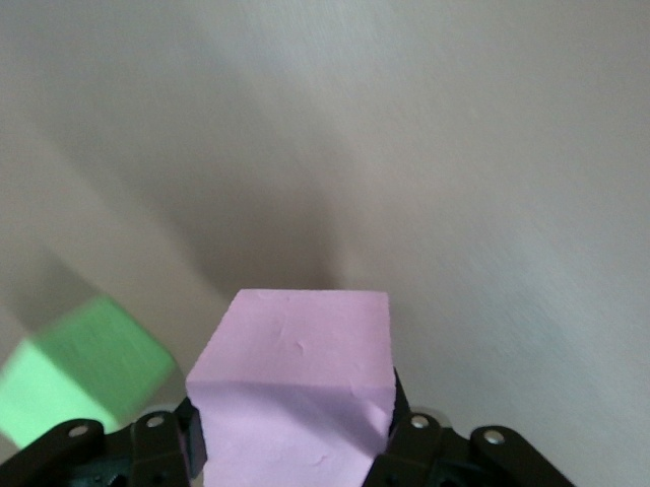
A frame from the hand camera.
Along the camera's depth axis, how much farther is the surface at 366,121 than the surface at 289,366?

Roughly 8.0 centimeters

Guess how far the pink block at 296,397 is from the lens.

Roughly 11.6 centimeters

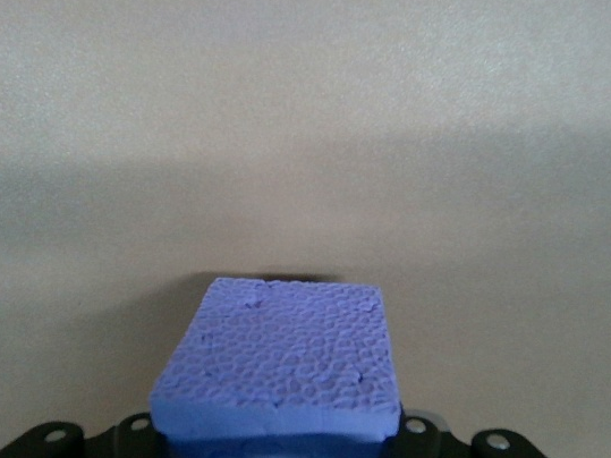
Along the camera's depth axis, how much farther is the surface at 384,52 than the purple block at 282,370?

Roughly 4.7 centimeters

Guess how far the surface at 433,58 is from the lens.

Roughly 16.4 centimeters

